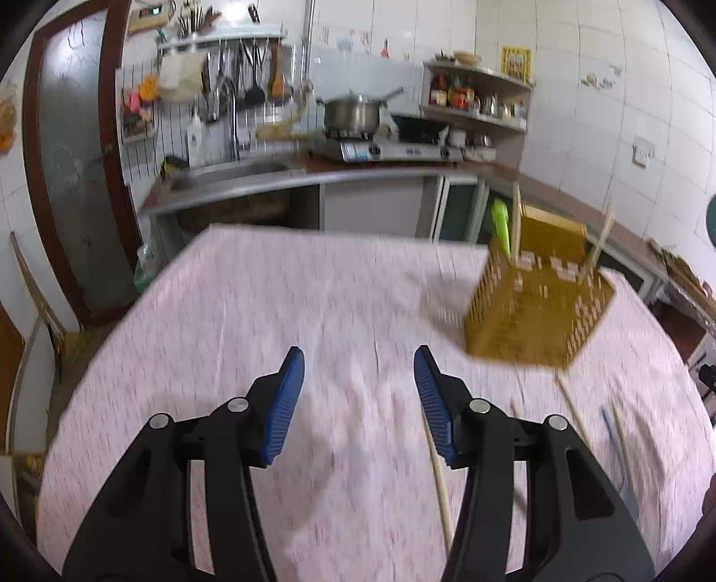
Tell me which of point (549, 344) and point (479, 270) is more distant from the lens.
Point (479, 270).
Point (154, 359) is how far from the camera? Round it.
24 cm.
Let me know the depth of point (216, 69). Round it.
84 cm.
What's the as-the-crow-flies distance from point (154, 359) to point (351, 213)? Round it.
96 cm.
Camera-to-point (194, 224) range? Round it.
81 cm.
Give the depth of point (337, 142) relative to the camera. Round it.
95 cm.
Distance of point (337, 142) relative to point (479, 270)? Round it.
78 cm.
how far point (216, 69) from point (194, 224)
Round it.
78 cm.
